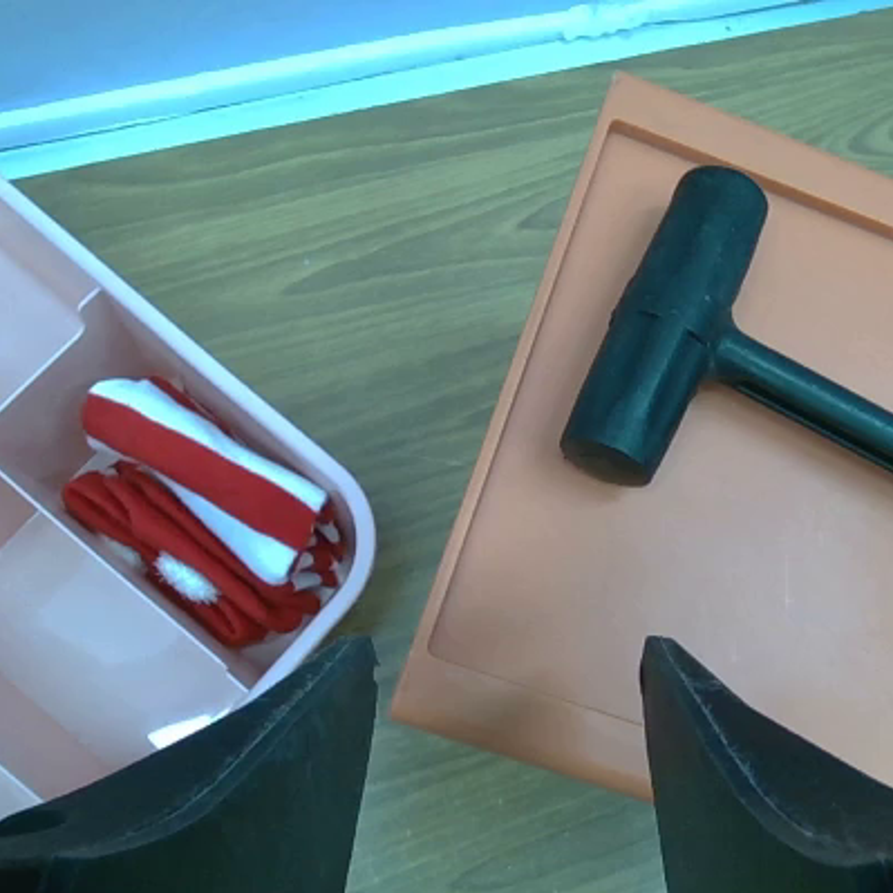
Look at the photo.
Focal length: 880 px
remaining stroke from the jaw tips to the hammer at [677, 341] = 68 mm.
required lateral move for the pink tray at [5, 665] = Left.
